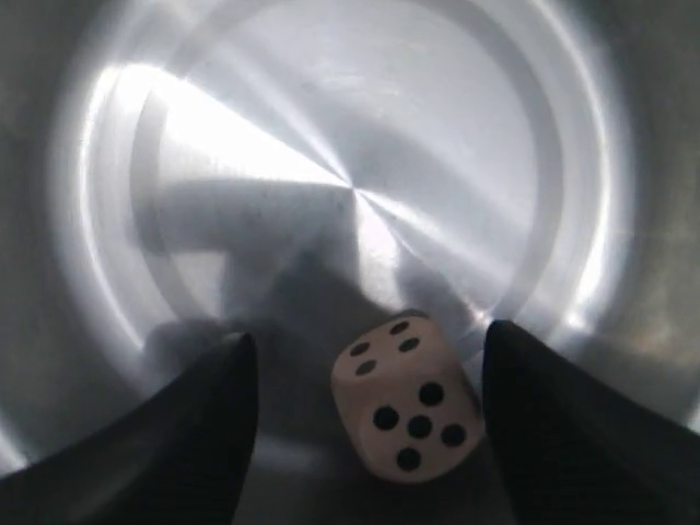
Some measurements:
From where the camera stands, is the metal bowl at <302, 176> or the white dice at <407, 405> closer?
the white dice
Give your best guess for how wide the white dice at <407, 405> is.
about 0.029 metres
